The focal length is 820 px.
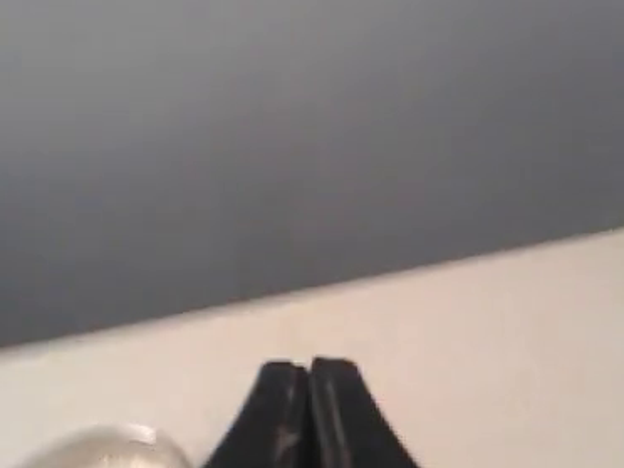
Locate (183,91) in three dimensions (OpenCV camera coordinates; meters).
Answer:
(-0.139, -0.155, 0.890)

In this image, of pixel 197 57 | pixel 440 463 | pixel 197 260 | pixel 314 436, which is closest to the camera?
pixel 314 436

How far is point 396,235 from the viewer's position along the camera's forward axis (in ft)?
3.349

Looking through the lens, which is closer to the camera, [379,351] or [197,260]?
[379,351]

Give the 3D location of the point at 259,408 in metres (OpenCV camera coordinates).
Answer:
(-0.006, 0.021, 0.100)

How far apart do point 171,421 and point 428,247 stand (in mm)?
506

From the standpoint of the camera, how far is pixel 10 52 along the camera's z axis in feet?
2.799

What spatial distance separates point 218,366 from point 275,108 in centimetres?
35.1

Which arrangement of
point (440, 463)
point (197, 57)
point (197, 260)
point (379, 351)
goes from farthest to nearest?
1. point (197, 260)
2. point (197, 57)
3. point (379, 351)
4. point (440, 463)

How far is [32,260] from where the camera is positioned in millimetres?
987

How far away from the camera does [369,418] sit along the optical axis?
0.323ft

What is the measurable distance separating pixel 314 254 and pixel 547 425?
50.7 centimetres

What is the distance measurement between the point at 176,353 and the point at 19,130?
366mm

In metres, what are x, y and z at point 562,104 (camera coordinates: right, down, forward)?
(0.293, -0.151, 0.963)

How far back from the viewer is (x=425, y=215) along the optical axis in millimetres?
1011

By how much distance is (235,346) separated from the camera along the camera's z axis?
0.676m

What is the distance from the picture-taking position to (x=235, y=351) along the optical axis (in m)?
0.670

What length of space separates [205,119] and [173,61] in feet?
0.242

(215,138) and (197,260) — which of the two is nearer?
(215,138)

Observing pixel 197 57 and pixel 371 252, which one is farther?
pixel 371 252

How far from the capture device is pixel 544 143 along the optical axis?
3.242 ft

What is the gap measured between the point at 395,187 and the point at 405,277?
29.3 centimetres

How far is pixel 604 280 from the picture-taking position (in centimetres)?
65.1
